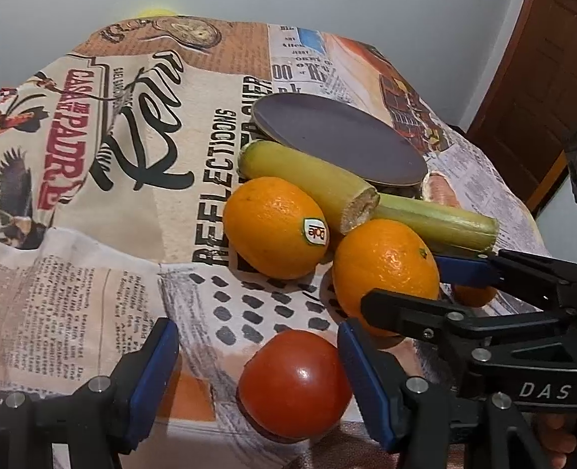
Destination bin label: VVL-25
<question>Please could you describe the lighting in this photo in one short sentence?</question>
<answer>The scene is evenly lit and clear enough to make out the objects.</answer>
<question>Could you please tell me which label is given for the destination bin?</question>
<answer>VVL-25</answer>
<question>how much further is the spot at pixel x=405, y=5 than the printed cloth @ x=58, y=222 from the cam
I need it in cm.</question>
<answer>104.0 centimetres</answer>
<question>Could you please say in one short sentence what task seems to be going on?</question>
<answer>A gripper seems to be reaching in to pick up one of the round fruits on the printed fabric.</answer>
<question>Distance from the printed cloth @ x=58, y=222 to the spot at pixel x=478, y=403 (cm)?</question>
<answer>21.6 centimetres</answer>
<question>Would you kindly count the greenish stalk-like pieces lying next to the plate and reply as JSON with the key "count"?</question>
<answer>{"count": 2}</answer>
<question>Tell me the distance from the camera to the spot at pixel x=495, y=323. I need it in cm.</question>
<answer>9.4 centimetres</answer>
